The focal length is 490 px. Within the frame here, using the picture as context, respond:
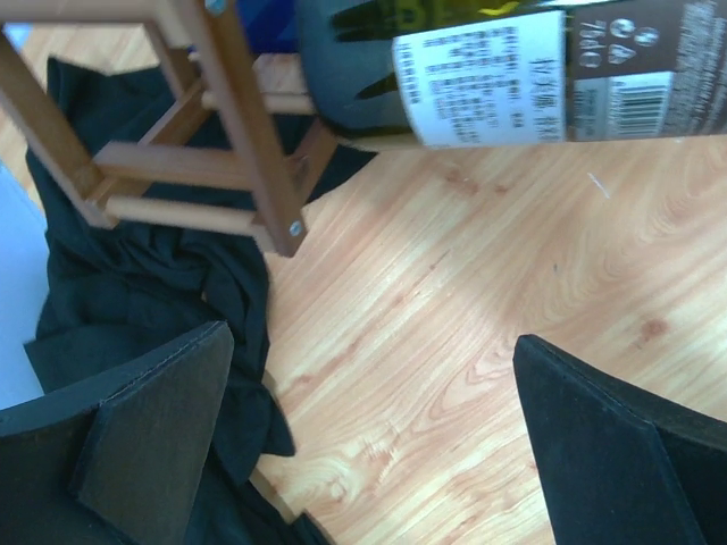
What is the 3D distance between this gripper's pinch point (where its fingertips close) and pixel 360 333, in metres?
0.26

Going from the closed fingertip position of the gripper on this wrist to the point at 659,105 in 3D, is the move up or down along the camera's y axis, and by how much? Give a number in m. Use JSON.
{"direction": "up", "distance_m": 0.065}

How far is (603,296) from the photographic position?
0.34 metres

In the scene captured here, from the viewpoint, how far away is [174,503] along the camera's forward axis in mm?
110

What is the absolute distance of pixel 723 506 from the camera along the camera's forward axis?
0.196 feet

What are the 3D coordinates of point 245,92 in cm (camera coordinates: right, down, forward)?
(-4.4, -6.8, 18.5)

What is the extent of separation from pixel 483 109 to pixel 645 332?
258 mm

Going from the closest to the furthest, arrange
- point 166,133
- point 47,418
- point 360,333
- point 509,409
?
point 47,418 < point 166,133 < point 509,409 < point 360,333

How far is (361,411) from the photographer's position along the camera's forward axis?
0.41 m

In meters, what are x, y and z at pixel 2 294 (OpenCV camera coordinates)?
(-0.347, 0.021, 0.473)

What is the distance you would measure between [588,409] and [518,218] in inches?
10.75

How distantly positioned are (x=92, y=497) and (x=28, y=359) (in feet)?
1.34

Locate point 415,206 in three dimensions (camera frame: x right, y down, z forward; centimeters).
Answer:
(4.0, -5.1, 37.9)

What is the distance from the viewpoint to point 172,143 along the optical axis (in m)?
0.31

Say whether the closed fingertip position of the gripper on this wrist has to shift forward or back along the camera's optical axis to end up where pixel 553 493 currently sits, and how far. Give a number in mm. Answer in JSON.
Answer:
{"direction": "back", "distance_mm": 34}

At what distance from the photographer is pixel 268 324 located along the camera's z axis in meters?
0.43

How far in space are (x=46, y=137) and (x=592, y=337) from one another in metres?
0.35

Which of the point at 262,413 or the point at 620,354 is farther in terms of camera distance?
the point at 262,413

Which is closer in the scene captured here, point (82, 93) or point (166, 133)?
point (166, 133)

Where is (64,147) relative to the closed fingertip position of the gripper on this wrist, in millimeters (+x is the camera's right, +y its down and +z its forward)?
(-154, -83, 100)

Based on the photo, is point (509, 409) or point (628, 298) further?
point (509, 409)

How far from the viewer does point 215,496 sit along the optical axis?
1.306 ft

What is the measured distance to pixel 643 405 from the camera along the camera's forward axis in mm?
89

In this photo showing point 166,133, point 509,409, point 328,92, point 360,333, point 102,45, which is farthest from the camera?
point 102,45

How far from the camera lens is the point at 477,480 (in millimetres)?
379

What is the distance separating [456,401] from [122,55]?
433 mm

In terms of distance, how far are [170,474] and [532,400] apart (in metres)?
0.09
